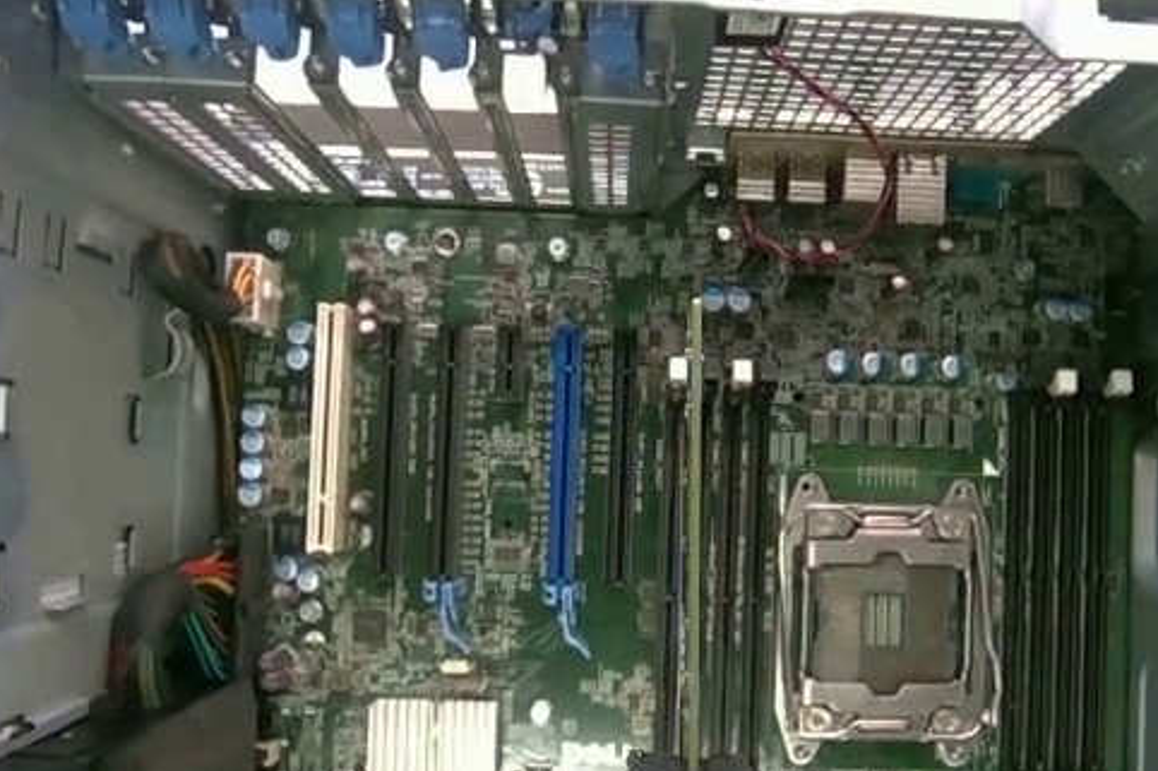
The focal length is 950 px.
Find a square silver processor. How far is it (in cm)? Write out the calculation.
Location: (882, 649)
Endpoints: (887, 505), (887, 738)
Apparent span = 738 - 505 = 233 px
Physical span ~ 8.2 cm
Depth = focal length * physical span / apparent span = 950 * 8.2 / 233 = 33.4 cm
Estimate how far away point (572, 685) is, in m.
0.335
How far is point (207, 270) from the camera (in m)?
0.306
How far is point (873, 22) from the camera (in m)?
0.230
